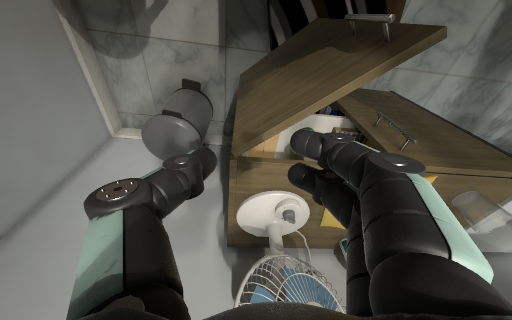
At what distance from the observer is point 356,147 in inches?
4.10

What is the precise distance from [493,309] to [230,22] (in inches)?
40.83

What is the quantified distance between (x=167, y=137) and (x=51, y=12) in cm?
62.2

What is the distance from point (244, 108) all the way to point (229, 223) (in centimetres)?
34.7

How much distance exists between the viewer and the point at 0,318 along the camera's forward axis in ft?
1.472

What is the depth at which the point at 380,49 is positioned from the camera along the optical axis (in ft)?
1.060

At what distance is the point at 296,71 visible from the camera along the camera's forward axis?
1.594ft

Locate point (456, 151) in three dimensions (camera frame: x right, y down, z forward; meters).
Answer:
(0.566, -0.024, 0.516)

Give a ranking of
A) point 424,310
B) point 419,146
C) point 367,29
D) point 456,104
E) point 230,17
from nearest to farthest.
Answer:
point 424,310, point 367,29, point 419,146, point 230,17, point 456,104

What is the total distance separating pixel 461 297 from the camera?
3.4 cm

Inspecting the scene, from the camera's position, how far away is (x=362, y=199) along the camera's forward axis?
0.254ft

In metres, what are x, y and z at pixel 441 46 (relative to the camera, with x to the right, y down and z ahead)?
(0.931, -0.570, 0.916)

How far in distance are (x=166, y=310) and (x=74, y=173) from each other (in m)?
1.115

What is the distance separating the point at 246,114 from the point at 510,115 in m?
1.811

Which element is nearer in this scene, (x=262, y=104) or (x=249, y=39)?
(x=262, y=104)

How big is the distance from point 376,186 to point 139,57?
1156 millimetres

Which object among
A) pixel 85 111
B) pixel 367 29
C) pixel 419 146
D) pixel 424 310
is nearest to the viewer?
pixel 424 310

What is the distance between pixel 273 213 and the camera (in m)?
0.479

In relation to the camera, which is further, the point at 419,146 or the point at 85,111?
the point at 85,111

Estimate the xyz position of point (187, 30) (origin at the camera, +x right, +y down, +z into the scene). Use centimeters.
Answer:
(-31.5, -59.5, 83.9)

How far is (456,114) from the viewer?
1158 millimetres

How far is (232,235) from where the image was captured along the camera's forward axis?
600mm
